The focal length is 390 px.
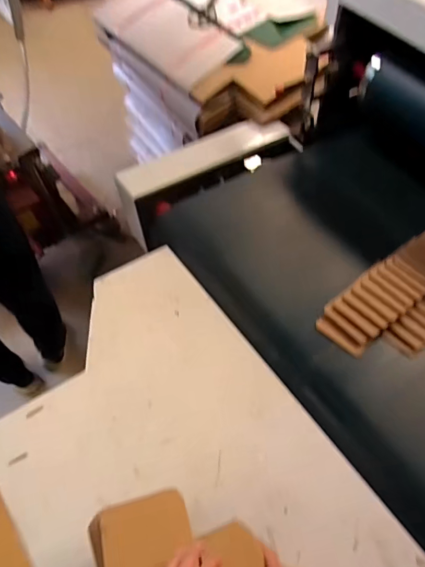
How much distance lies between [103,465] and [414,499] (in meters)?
0.574

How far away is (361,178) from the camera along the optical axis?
47.83 inches

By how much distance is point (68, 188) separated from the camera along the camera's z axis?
225.4cm

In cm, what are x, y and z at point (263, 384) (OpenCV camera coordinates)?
(10.7, 20.9, 74.8)

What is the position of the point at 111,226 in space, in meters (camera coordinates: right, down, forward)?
(-0.506, -0.267, 2.194)

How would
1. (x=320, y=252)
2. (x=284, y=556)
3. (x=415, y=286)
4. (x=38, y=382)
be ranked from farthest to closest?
(x=38, y=382) → (x=320, y=252) → (x=415, y=286) → (x=284, y=556)

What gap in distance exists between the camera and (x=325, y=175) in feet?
4.074

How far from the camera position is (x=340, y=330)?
2.599 feet

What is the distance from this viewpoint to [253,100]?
133.5 cm

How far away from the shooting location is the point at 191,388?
76.6 cm

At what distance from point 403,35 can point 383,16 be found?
2.75 inches

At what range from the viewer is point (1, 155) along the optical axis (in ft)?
4.801

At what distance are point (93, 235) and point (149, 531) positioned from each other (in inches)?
74.72

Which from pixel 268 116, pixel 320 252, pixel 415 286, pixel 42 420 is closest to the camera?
pixel 42 420

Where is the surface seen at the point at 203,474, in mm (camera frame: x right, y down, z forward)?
(-15, 348, 653)

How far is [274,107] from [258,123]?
0.066m

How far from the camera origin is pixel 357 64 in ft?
3.745

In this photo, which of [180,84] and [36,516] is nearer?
[36,516]

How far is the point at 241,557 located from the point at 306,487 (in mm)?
189

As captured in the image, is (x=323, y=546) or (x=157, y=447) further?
(x=157, y=447)

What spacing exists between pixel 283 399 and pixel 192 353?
21.4cm

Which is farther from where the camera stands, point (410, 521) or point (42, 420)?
point (42, 420)

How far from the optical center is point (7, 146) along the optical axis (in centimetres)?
144.0
